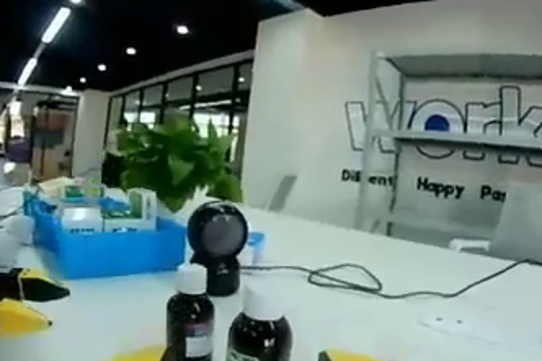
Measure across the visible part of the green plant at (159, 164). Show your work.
Real span ~ 28.2 cm
Edges: (122, 170), (226, 155)
Span in the image = sqrt((226 - 122)**2 + (170 - 155)**2) = 105 px
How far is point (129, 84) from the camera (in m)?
6.32
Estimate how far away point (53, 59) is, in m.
5.14
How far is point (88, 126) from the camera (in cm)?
620.3
